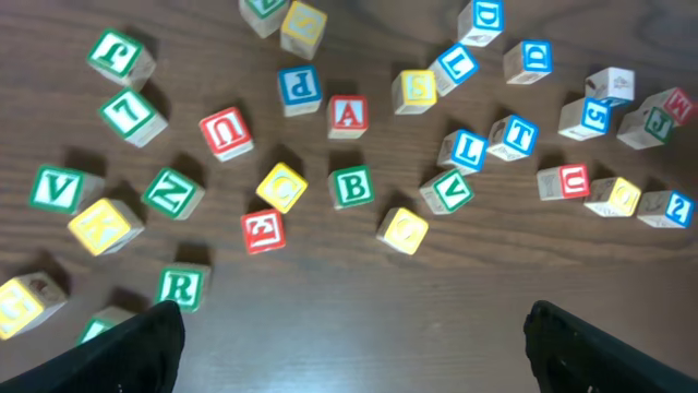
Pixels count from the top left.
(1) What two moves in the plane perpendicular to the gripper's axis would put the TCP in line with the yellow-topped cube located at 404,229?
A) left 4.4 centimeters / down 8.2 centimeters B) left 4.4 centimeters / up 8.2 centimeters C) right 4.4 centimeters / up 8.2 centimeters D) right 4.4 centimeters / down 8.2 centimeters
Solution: D
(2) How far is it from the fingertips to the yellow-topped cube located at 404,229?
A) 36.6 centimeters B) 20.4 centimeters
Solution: B
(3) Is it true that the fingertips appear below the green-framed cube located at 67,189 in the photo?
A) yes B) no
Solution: A
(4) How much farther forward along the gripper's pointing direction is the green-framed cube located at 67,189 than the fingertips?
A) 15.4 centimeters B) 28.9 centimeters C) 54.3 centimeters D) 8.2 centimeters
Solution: A
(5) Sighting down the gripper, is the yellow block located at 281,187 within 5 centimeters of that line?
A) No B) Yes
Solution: A
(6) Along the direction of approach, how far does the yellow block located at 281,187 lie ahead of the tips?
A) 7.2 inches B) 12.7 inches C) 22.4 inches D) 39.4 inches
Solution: A
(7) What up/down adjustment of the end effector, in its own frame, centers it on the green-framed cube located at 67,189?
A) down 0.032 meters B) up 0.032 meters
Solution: A
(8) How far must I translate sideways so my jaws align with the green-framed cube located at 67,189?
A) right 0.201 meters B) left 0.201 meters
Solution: B
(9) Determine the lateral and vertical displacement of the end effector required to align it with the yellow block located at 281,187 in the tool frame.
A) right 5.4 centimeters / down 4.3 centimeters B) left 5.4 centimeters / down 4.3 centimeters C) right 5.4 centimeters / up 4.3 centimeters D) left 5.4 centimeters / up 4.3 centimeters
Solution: B
